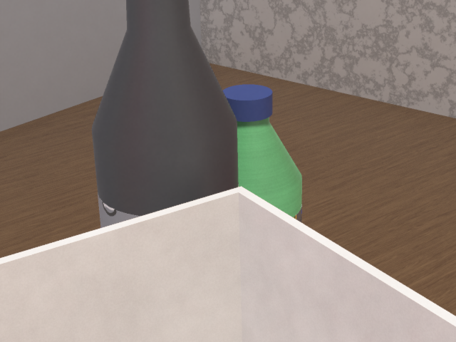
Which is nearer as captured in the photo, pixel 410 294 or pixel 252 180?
pixel 410 294

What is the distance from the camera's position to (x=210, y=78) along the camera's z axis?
17.22 inches

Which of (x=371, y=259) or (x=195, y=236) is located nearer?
(x=195, y=236)

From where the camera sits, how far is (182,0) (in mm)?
421

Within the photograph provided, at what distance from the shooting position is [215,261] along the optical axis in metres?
0.419

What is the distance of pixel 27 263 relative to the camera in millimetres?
363

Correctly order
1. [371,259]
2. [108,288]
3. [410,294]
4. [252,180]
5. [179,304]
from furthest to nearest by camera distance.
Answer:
1. [371,259]
2. [252,180]
3. [179,304]
4. [108,288]
5. [410,294]

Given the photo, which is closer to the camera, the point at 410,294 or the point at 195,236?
the point at 410,294

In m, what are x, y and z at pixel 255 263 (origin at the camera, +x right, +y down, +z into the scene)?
(0.013, 0.045, 0.416)

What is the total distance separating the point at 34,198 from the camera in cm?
286.9

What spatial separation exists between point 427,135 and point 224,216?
2977 millimetres

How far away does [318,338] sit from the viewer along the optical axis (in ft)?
1.262

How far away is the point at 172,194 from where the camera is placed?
43.1cm

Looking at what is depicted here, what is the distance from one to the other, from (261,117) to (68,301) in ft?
0.582

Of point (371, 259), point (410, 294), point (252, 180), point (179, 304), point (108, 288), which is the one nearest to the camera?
point (410, 294)

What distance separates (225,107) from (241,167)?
0.071 meters

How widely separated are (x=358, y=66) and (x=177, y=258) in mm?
3356

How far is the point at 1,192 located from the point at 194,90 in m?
2.608

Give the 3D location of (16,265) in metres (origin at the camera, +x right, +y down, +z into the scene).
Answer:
(-0.088, 0.039, 0.360)

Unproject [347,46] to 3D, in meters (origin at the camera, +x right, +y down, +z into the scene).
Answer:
(0.505, -0.526, 3.680)

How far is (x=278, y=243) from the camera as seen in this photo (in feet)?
1.292

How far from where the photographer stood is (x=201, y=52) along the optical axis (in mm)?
438
